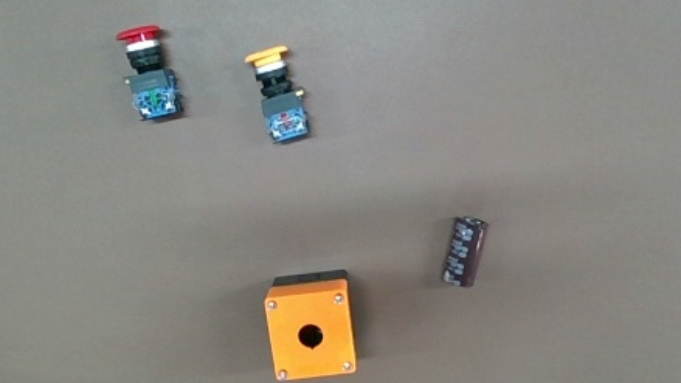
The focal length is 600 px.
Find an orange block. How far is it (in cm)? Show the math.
Position in the image: (309, 312)
Opposite edges: (304, 275), (315, 375)
Apparent size = sqrt((315 - 304)^2 + (375 - 275)^2) = 101 px
Real size: about 9.0 cm
Distance = focal length * real size / apparent size = 600 * 9.0 / 101 = 53.5 cm
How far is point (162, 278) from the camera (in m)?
0.579
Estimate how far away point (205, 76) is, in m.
0.545
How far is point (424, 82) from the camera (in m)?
0.546
